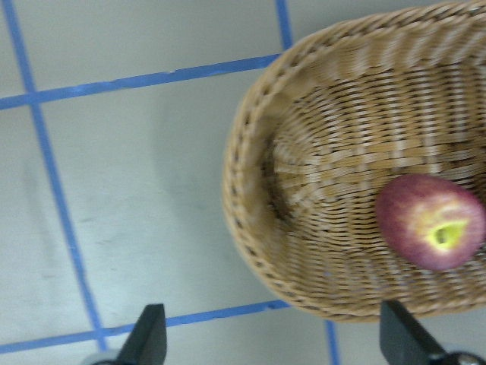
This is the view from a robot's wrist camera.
The camera depth at the red apple is 27.5 cm.
To aim directly at the red apple, the end effector must shift, in its own camera frame, up.
The lateral shift required before the jaws line up with the red apple is 13.3 cm to the right.
